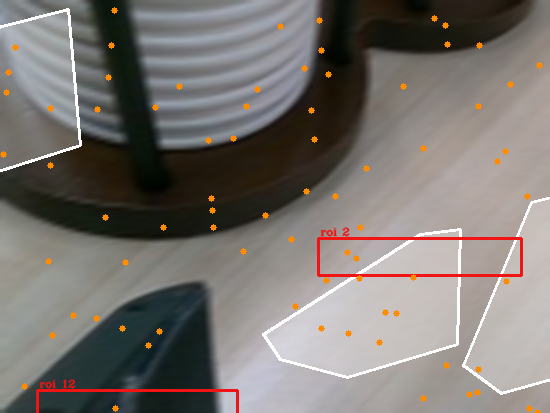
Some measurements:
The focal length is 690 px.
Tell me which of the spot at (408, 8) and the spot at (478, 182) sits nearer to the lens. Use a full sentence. Between the spot at (408, 8) and the spot at (478, 182), the one more in the foreground is the spot at (478, 182).
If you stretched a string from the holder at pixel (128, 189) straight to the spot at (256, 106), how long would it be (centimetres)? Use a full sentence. Measured in 3D, the distance from the holder at pixel (128, 189) to the spot at (256, 106) is 3.4 cm.
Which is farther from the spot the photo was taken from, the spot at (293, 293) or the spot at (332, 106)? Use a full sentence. Between the spot at (293, 293) and the spot at (332, 106), the more distant from the lens is the spot at (332, 106).
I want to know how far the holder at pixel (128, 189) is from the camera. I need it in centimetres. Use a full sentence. The holder at pixel (128, 189) lies at roughly 16.1 cm from the camera.
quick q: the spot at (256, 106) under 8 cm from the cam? no
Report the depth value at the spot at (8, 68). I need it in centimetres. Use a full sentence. The range from the camera to the spot at (8, 68) is 18.3 cm.
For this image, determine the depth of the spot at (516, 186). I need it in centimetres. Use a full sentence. The distance between the lens and the spot at (516, 186) is 18.3 cm.
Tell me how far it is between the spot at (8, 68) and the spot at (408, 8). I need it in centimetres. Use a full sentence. The real-world distance between the spot at (8, 68) and the spot at (408, 8) is approximately 11.0 cm.
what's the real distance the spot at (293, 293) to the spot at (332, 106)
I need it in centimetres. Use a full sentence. The distance of the spot at (293, 293) from the spot at (332, 106) is about 5.3 cm.
